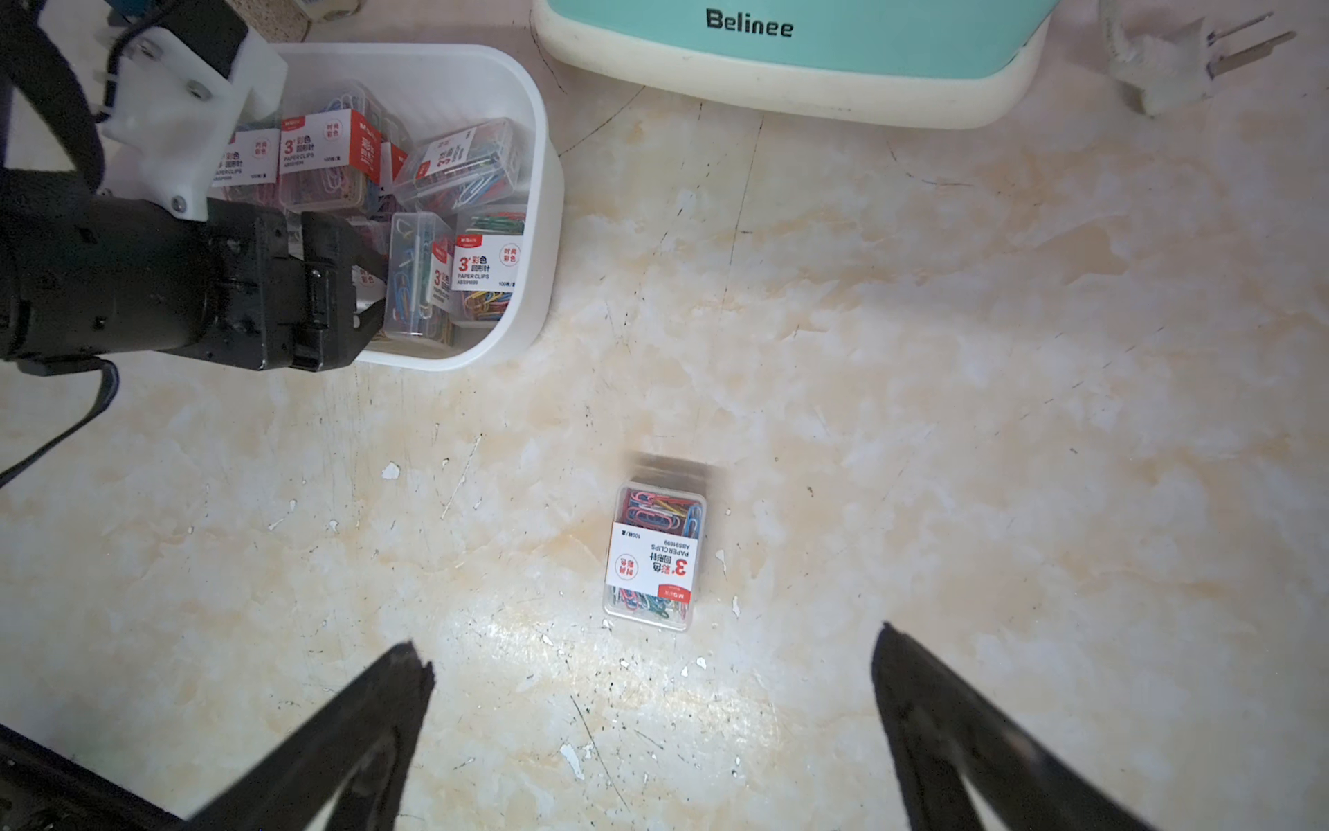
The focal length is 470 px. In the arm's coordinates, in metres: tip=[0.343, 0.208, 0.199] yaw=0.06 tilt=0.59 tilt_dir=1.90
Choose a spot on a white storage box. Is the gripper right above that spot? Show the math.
White storage box: at (445, 88)
Spot straight below the gripper: (705, 535)
Error right in the image ≈ -0.150 m
Error up in the image ≈ 0.242 m
Image right, in the arm's axes = (cos(yaw), sin(yaw)) = (cos(0.06), sin(0.06)) = (0.998, 0.060)
Image up, in the arm's axes = (-sin(yaw), cos(yaw)) = (-0.060, 0.998)
Move = error right · image right + error up · image up = -0.150 · (0.998, 0.060) + 0.242 · (-0.060, 0.998) = (-0.164, 0.233) m
New position = tip + move = (0.343, 0.208) + (-0.164, 0.233) = (0.179, 0.441) m
Length of the move = √((-0.164)² + 0.233²) = 0.285 m
Lined up (within 0.02 m)? 0.285 ≥ 0.02, so no
